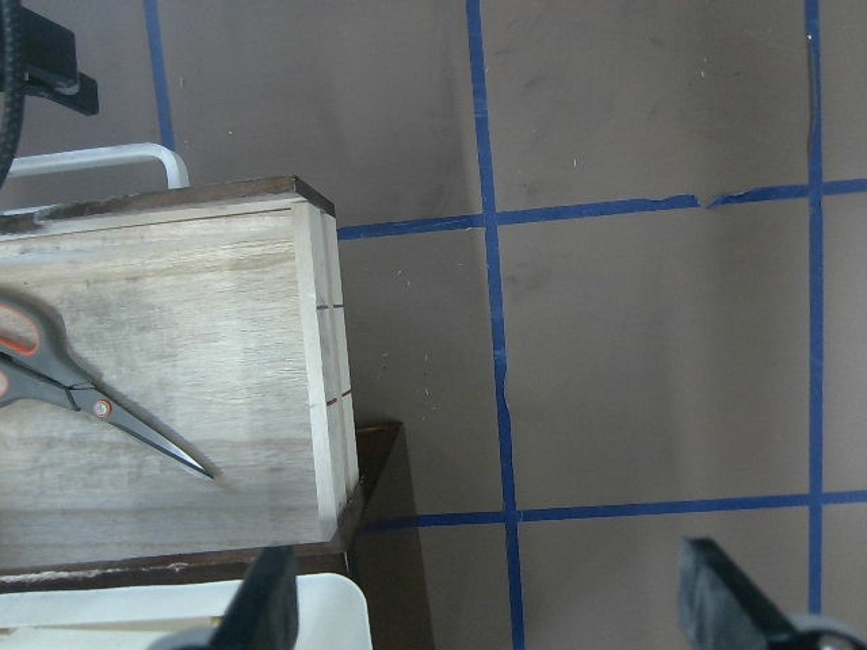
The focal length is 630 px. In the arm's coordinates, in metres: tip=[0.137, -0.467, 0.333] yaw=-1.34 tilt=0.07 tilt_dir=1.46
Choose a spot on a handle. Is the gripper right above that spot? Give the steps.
Handle: at (46, 358)
Where the gripper would land: (484, 367)
Error right in the picture ≈ -0.268 m
Error up in the picture ≈ 0.028 m
Picture right, in the arm's axes = (cos(yaw), sin(yaw)) = (cos(-1.34), sin(-1.34)) = (0.229, -0.973)
Picture up, in the arm's axes = (-sin(yaw), cos(yaw)) = (0.973, 0.229)
Move = error right × picture right + error up × picture up = -0.268 × (0.229, -0.973) + 0.028 × (0.973, 0.229) = (-0.034, 0.267) m
Goal = tip + move = (0.137, -0.467) + (-0.034, 0.267) = (0.103, -0.200) m
Length of the move = √((-0.034)² + 0.267²) = 0.269 m
Lined up (within 0.02 m)? 0.269 ≥ 0.02, so no
